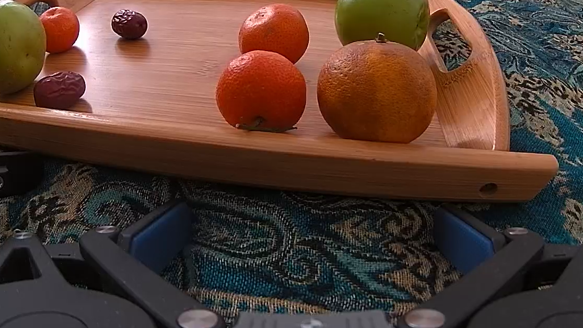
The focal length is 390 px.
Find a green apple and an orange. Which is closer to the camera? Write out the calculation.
Green apple: at (385, 3), depth: about 21.4 cm
Orange: at (260, 91), depth: about 15.7 cm
Depths: 15.7 < 21.4
Closer to the camera: orange
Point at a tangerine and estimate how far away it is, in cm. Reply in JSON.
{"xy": [60, 22], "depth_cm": 23.2}
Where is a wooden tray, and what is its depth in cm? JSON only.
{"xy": [130, 103], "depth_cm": 19.5}
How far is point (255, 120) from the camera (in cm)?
16.0
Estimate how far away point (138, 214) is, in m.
0.142
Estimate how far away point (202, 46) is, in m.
0.254
